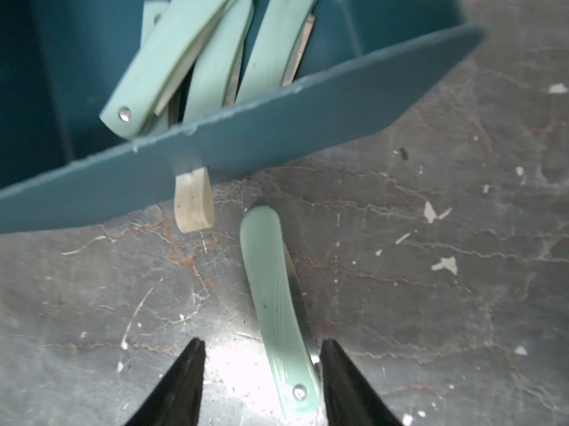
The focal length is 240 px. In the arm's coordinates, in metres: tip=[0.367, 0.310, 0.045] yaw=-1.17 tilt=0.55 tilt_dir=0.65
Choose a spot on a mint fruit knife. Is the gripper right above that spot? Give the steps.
Mint fruit knife: at (275, 294)
Going straight down, the gripper lands at: (275, 323)
Gap right in the image ≈ 0.000 m
Gap up in the image ≈ 0.013 m
Image right, in the arm's axes = (cos(yaw), sin(yaw)) = (cos(-1.17), sin(-1.17)) = (0.390, -0.921)
Image up, in the arm's axes = (-sin(yaw), cos(yaw)) = (0.921, 0.390)
Move = gap right × image right + gap up × image up = 0.000 × (0.390, -0.921) + 0.013 × (0.921, 0.390) = (0.012, 0.005) m
Goal = tip + move = (0.367, 0.310) + (0.012, 0.005) = (0.379, 0.315) m
Length of the move = √(0.012² + 0.005²) = 0.013 m
Lined up (within 0.02 m)? 0.013 < 0.02, so yes
